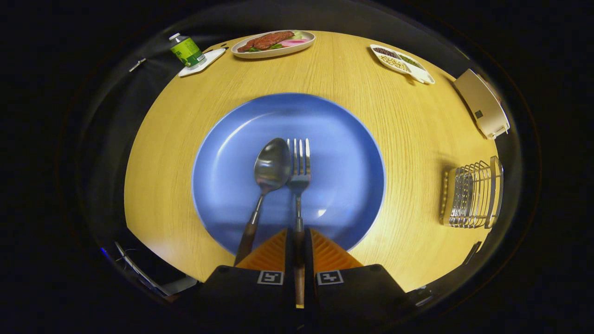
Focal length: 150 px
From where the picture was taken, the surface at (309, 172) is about 16.0 centimetres away.
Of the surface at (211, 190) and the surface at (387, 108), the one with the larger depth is the surface at (387, 108).
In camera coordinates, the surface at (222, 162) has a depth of 16.8 centimetres.
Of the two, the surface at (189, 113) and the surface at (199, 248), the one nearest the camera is the surface at (199, 248).
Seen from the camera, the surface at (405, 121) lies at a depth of 17.7 centimetres.
